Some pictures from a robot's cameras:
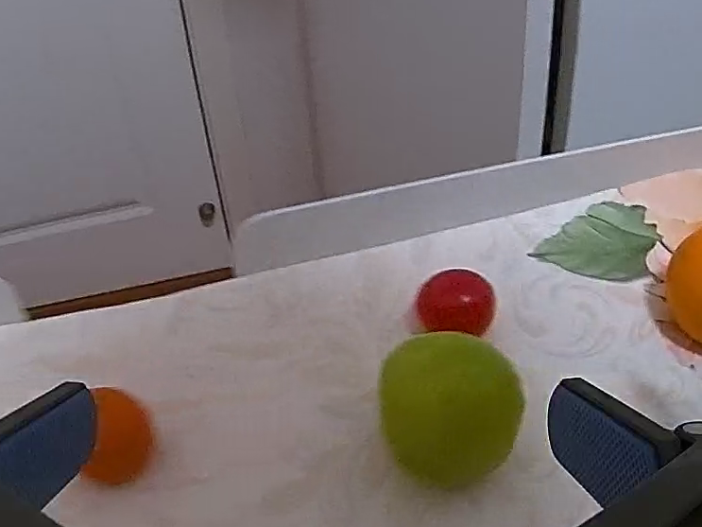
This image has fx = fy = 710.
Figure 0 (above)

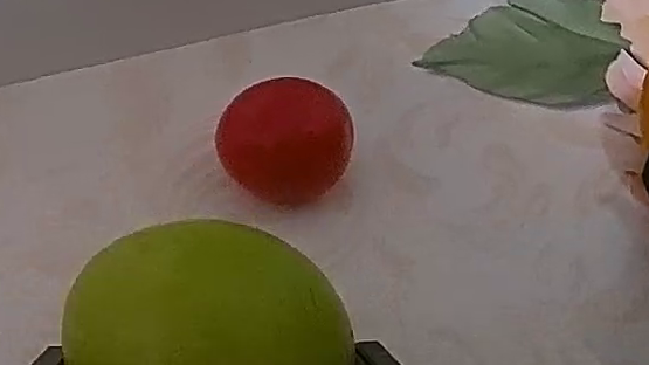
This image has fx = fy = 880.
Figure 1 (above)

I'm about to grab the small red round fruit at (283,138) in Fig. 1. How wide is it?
34mm

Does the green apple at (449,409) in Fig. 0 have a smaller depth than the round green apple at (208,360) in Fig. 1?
No

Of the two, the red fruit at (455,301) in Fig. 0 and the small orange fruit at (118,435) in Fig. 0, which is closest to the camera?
The small orange fruit

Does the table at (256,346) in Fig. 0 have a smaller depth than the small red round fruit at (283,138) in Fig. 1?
No

